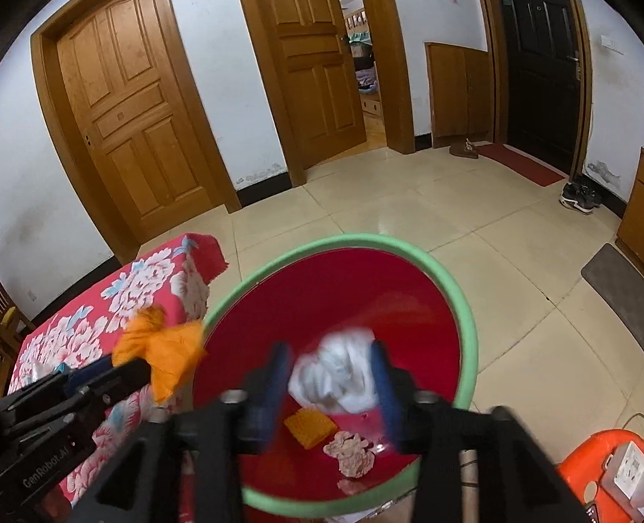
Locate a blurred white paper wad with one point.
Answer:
(335, 381)

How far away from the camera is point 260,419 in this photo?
0.07 metres

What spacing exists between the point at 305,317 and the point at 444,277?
0.572 feet

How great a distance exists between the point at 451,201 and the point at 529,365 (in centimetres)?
91.4

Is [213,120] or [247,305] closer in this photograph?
[247,305]

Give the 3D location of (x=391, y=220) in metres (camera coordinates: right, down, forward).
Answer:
(0.320, -0.193, 1.187)

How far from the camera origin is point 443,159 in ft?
5.38

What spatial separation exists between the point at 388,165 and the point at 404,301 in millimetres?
1630

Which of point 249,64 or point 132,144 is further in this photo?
point 132,144

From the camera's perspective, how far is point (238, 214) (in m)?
1.56

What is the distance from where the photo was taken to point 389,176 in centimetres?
153.6

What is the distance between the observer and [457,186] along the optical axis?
132.7 cm

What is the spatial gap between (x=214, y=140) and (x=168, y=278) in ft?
4.41

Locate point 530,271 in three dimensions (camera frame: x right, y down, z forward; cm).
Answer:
(80.7, 2.0, 78.5)

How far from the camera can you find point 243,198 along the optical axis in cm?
158.6

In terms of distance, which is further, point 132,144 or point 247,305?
point 132,144

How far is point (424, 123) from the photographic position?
1.68 m

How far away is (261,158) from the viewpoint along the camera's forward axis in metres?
1.48
